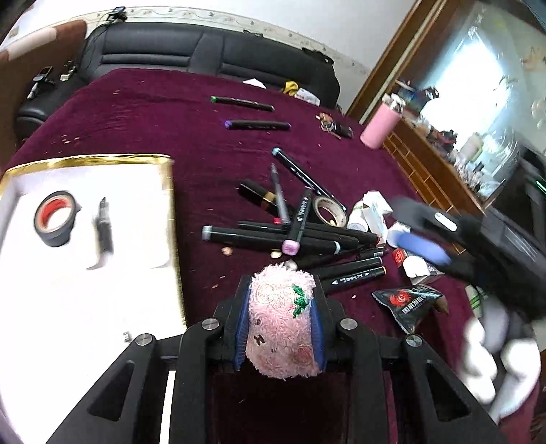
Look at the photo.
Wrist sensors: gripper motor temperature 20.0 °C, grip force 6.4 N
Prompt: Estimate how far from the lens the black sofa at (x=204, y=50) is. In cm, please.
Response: 97.7 cm

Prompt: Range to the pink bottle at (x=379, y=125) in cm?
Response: 53.6 cm

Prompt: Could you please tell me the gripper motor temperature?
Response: The gripper motor temperature is 20.0 °C.

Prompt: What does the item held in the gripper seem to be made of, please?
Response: Soft, fluffy fabric

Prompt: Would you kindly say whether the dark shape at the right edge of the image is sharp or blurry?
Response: The dark shape at the right edge is blurry.

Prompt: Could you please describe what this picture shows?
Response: A gripper is holding something pink and fluffy above a maroon surface scattered with black pens or markers, tape and other small items, next to a white box with a gold rim.

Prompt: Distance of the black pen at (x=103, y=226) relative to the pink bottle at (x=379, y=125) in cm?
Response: 65.6 cm

